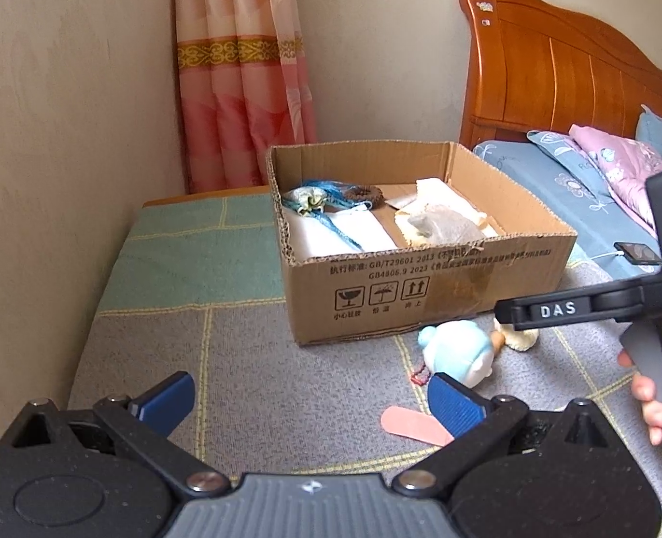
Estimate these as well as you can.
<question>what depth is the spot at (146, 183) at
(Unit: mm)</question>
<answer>Depth: 494 mm.</answer>
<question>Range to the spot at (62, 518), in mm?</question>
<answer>Approximately 36 mm.</answer>
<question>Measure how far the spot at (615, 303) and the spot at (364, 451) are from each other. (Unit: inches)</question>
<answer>6.7 in</answer>
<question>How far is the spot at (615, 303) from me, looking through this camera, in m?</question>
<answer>Somewhere near 0.149 m.</answer>
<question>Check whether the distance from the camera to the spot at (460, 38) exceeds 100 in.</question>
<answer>No</answer>
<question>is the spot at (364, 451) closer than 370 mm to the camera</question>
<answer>Yes</answer>
